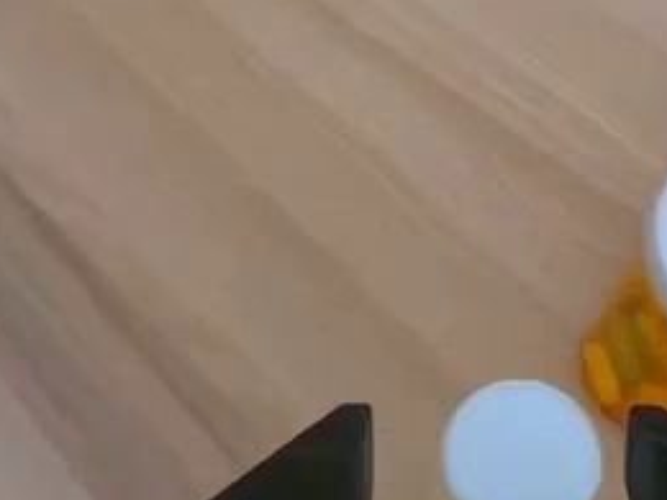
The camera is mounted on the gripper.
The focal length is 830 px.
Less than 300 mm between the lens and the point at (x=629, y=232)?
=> yes
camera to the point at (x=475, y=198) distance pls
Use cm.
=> 22.5
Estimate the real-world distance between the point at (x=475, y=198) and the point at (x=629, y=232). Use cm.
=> 4.3
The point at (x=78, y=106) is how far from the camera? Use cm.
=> 23.8
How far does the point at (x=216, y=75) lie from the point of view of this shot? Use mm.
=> 243
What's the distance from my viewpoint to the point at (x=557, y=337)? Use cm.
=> 20.6
